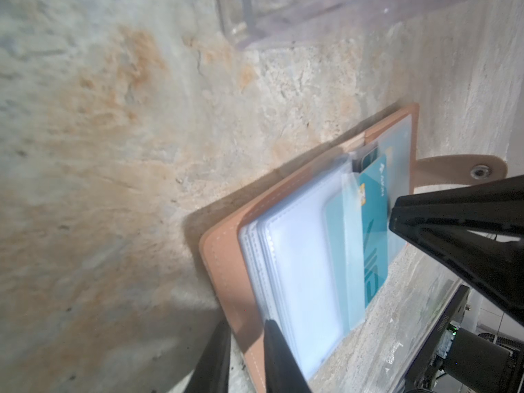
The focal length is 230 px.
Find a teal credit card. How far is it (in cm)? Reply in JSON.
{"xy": [373, 176], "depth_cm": 13.2}
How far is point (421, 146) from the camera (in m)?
0.18
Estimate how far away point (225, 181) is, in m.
0.08
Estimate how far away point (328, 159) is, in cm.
11.2
